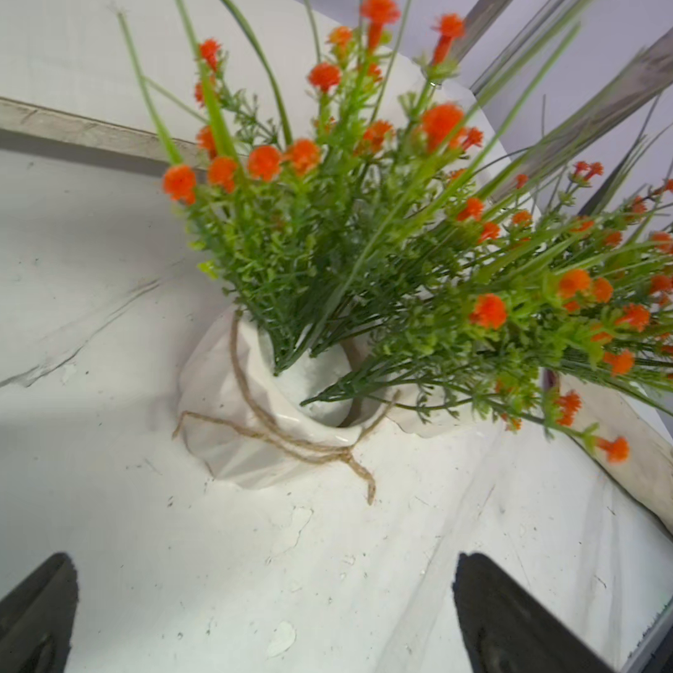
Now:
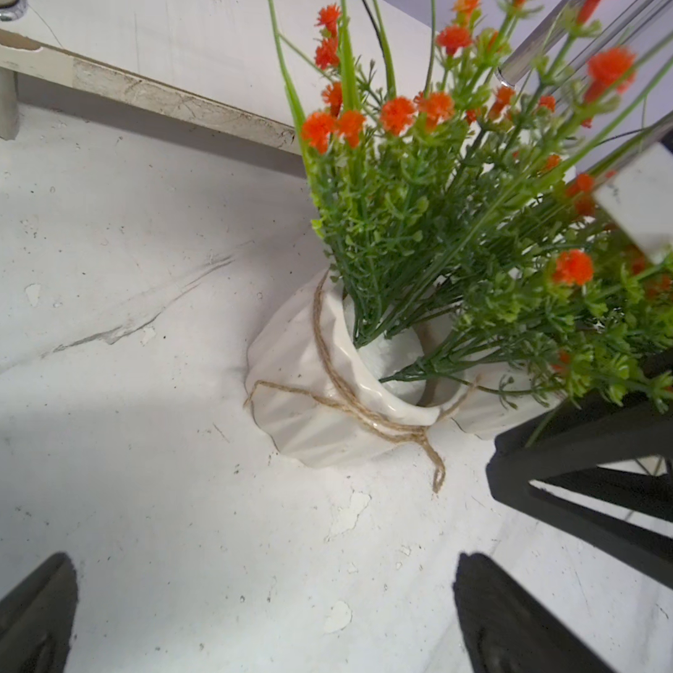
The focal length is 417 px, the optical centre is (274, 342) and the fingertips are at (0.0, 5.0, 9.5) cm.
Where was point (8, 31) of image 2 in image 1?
out of view
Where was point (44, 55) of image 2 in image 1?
out of view
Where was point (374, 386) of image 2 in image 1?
[292, 413]
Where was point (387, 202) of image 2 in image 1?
[274, 242]
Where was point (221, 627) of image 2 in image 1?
[157, 668]
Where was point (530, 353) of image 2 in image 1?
[438, 374]
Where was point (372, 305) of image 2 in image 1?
[283, 334]
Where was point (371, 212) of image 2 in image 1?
[263, 251]
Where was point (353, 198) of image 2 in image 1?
[240, 239]
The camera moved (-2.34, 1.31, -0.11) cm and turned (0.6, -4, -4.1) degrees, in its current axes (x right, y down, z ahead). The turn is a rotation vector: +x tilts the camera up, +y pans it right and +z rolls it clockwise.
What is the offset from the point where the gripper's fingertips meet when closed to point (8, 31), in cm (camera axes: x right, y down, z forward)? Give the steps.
In image 1: out of view, so can't triangulate
Estimated depth: about 17.0 cm
Right of the camera: about -10.9 cm
Down from the camera: about -11.9 cm
Offset = (right, down, depth) - fingertips = (-10.9, -11.9, 17.0) - (0.0, 5.0, 9.5) = (-10.9, -16.9, 7.5) cm
Between the fingers? no
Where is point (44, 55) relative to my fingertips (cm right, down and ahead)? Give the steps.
In image 1: out of view, so can't triangulate
Estimated depth: about 17.9 cm
Right of the camera: about -9.9 cm
Down from the camera: about -11.6 cm
Offset = (right, down, depth) - fingertips = (-9.9, -11.6, 17.9) - (0.0, 5.0, 9.5) = (-9.9, -16.6, 8.4) cm
Between the fingers? no
